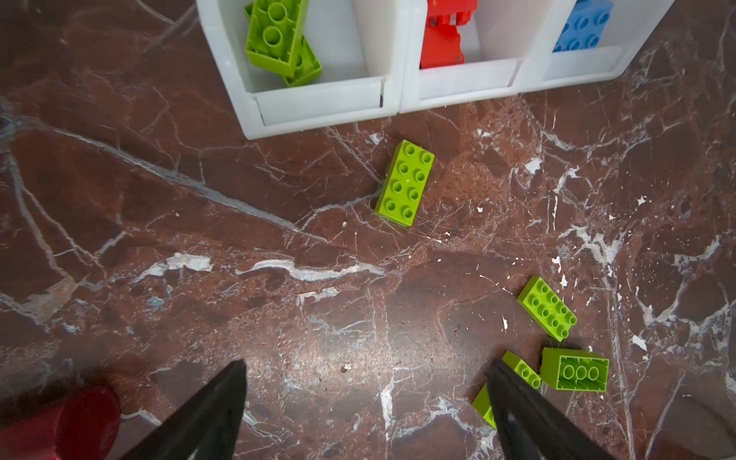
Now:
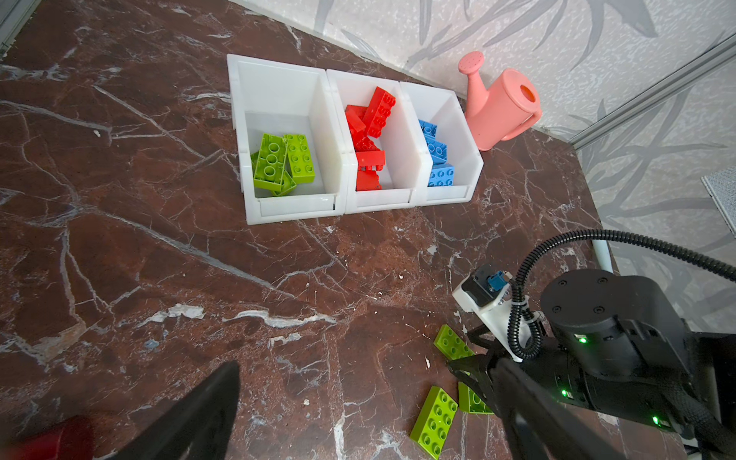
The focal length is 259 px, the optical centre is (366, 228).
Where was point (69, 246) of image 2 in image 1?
[22, 179]
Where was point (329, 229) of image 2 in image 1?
[374, 138]
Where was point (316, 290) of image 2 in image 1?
[356, 231]
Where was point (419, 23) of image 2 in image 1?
out of view
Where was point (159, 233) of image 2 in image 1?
[133, 155]
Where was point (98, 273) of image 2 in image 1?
[69, 215]
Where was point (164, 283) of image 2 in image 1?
[154, 227]
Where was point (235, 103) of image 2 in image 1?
out of view
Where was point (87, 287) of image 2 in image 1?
[62, 234]
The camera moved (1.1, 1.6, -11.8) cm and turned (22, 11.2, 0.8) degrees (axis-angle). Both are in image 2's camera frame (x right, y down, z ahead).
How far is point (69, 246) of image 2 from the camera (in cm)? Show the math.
Match in image 1: (22, 179)
Lens distortion: small
With the camera's turn undone = (22, 179) rotated by (-22, -11.2, -0.8) degrees = (-171, 288)
Disparity in x = -171 - 69 = -240 px
Pixels from centre = -171 - 366 = -537 px
Depth = (focal length * move right - pixels from centre * move ahead) / disparity = (259 * 1.1 - (-537) * (-11.8)) / (-240) = (284.9 - 6336.6) / (-240) = -6051.7 / (-240) = 25.2 cm
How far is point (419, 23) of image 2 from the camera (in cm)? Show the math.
Match in image 1: out of view, so can't triangulate
Estimated depth ≈ 51.4 cm
